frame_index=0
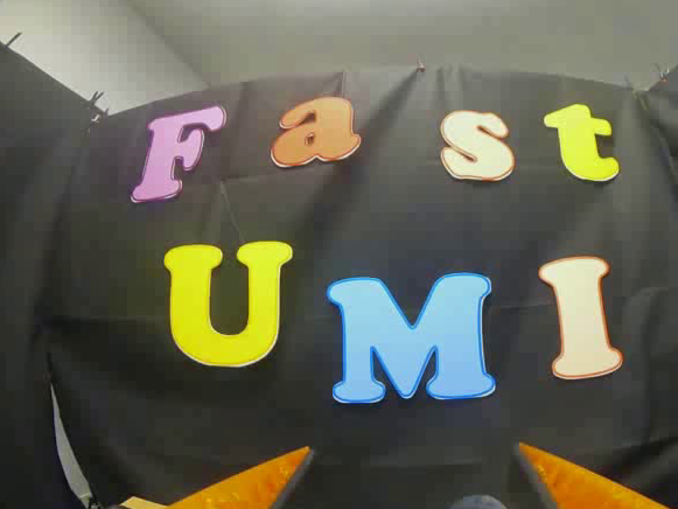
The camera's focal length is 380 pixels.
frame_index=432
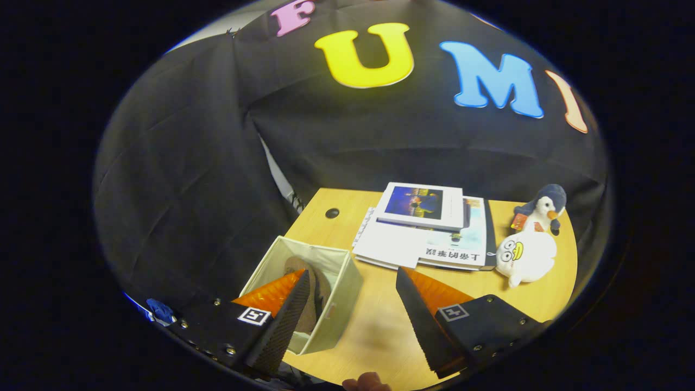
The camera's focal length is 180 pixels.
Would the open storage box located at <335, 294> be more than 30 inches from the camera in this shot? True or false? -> False.
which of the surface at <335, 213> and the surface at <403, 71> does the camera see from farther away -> The surface at <335, 213>.
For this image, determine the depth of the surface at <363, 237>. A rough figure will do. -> 19 inches.
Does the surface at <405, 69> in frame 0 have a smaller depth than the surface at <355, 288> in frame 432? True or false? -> False.
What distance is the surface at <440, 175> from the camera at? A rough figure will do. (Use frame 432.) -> 24 inches.
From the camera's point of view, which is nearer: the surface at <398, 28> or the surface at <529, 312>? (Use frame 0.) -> The surface at <529, 312>.
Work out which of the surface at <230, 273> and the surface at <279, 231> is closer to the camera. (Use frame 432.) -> The surface at <230, 273>.
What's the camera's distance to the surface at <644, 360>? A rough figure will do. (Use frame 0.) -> 24 inches.
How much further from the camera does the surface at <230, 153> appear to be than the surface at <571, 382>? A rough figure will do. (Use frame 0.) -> 15 inches.
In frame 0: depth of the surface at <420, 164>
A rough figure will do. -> 37 inches.
